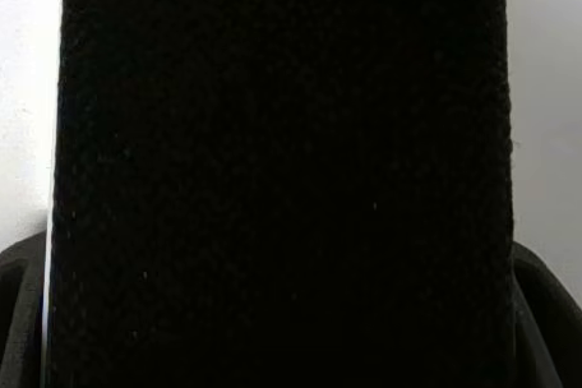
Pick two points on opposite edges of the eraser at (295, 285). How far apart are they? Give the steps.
Real size ≈ 5.4 cm
Edge pixels: (50, 283), (510, 287)
Size in the image = √((510 - 50)² + (287 - 283)²) = 460 px
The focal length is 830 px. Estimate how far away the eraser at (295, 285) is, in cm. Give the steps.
Depth = focal length × real size / size in the image = 830 × 5.4 / 460 = 9.7 cm
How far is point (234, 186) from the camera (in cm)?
9.8
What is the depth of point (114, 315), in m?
0.10
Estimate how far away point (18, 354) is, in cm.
10.2
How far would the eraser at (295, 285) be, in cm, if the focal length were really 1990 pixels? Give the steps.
Depth = focal length × real size / size in the image = 1990 × 5.4 / 460 = 23.4 cm
